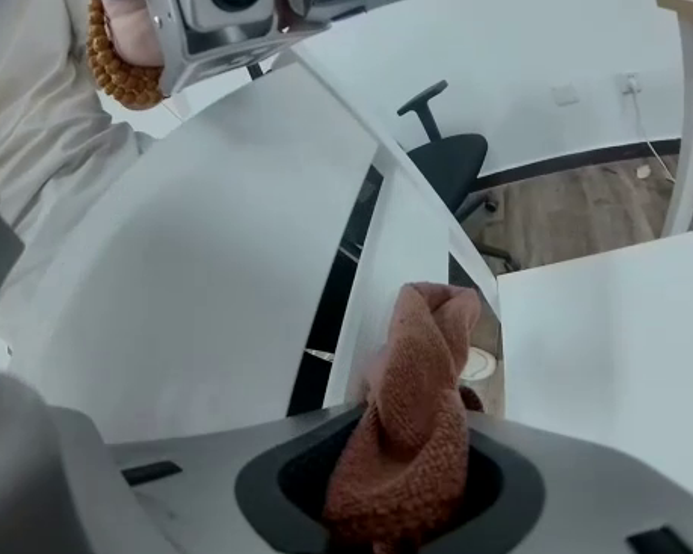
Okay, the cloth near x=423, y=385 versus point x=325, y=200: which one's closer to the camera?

cloth near x=423, y=385

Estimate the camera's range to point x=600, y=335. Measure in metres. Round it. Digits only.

0.19

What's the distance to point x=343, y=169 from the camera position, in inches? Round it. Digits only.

6

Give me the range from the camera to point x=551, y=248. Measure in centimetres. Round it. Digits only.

64

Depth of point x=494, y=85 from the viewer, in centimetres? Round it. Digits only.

62

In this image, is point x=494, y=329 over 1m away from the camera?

No.

